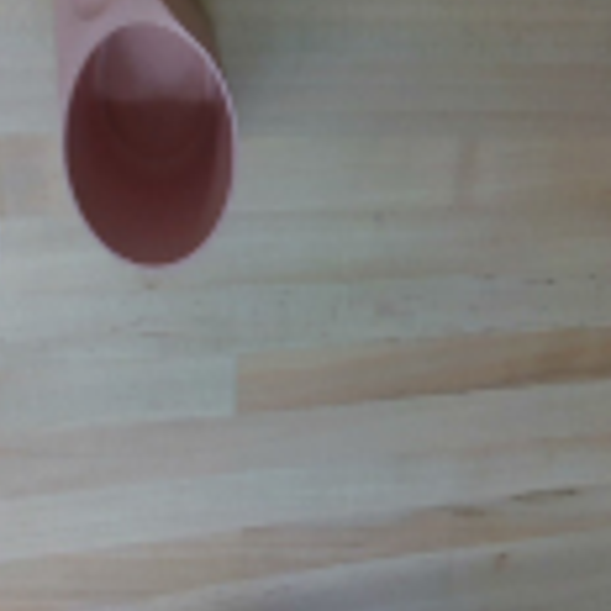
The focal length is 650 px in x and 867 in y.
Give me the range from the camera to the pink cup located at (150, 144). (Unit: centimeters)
~38.6 cm.

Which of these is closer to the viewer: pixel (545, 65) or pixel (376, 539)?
Pixel (545, 65).

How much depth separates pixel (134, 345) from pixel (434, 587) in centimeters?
~11.3 cm.

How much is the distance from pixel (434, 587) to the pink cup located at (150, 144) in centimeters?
~34.9 cm.

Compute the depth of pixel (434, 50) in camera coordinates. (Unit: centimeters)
~40.6 cm.

